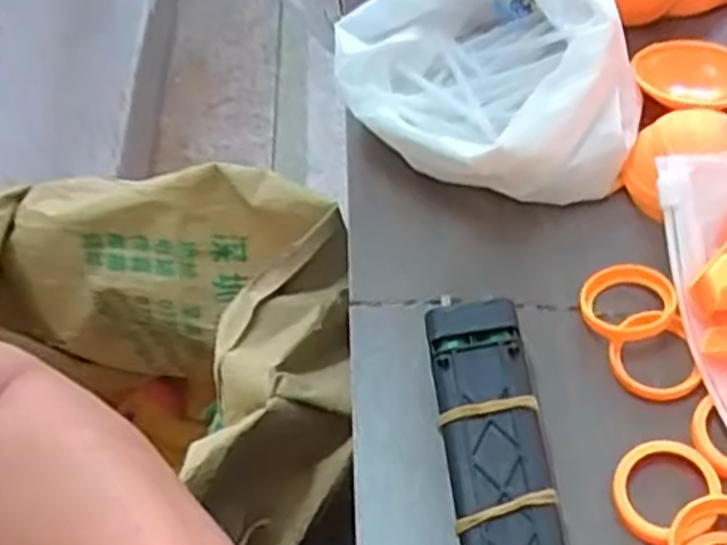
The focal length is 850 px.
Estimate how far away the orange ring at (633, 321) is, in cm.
31.6
